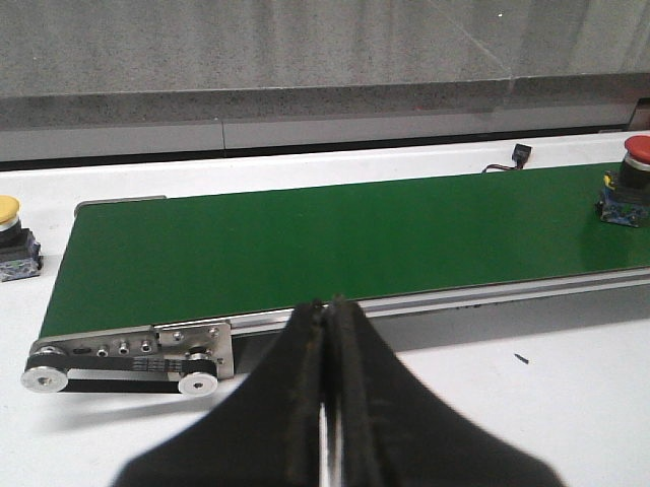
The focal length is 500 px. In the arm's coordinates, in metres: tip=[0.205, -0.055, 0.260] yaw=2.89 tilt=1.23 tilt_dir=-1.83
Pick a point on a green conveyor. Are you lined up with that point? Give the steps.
Green conveyor: pixel (179, 259)
Going straight down, the gripper lands: below the image
Offset right in the image ≈ -0.107 m
Offset up in the image ≈ 0.224 m
Image right, in the arm's axes = (cos(yaw), sin(yaw)) = (cos(2.89), sin(2.89)) = (-0.969, 0.249)
Image up, in the arm's axes = (-sin(yaw), cos(yaw)) = (-0.249, -0.969)
Move = offset right × image right + offset up × image up = -0.107 × (-0.969, 0.249) + 0.224 × (-0.249, -0.969) = (0.048, -0.244) m
New position = tip + move = (0.205, -0.055) + (0.048, -0.244) = (0.253, -0.299) m
Length of the move = √(0.048² + (-0.244)²) = 0.249 m
Lined up (within 0.02 m)? 0.249 ≥ 0.02, so no
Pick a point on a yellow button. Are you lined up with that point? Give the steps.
Yellow button: pixel (10, 205)
Going straight down, the gripper lands: below the image
Offset right in the image ≈ -0.266 m
Offset up in the image ≈ 0.282 m
Image right, in the arm's axes = (cos(yaw), sin(yaw)) = (cos(2.89), sin(2.89)) = (-0.969, 0.249)
Image up, in the arm's axes = (-sin(yaw), cos(yaw)) = (-0.249, -0.969)
Move = offset right × image right + offset up × image up = -0.266 × (-0.969, 0.249) + 0.282 × (-0.249, -0.969) = (0.188, -0.339) m
New position = tip + move = (0.205, -0.055) + (0.188, -0.339) = (0.393, -0.394) m
Length of the move = √(0.188² + (-0.339)²) = 0.388 m
Lined up (within 0.02 m)? 0.388 ≥ 0.02, so no
